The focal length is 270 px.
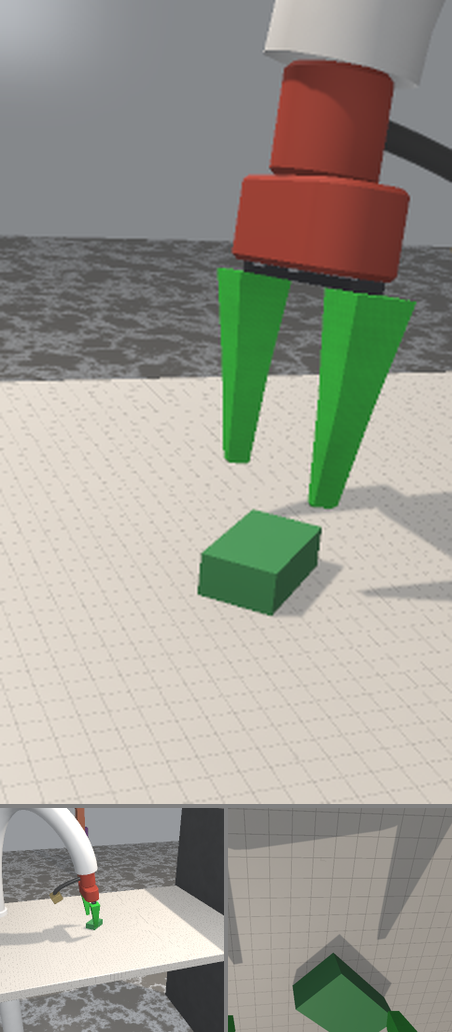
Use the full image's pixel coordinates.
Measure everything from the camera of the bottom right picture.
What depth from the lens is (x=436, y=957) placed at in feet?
0.637

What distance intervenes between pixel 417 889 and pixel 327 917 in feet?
0.180

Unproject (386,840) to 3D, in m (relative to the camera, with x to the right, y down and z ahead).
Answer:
(0.024, -0.042, 0.143)

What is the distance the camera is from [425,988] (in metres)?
0.207

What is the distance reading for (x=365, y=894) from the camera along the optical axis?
15.6cm

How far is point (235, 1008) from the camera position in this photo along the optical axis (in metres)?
0.174

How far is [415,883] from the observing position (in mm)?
161

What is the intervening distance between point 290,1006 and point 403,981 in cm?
8.1

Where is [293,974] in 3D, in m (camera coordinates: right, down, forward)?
(-0.030, 0.035, 0.172)

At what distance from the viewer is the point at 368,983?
191 millimetres

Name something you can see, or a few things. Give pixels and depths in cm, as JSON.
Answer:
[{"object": "block", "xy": [341, 1002], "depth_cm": 16.4}]

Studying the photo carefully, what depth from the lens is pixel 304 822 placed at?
0.128 meters

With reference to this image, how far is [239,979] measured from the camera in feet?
0.535
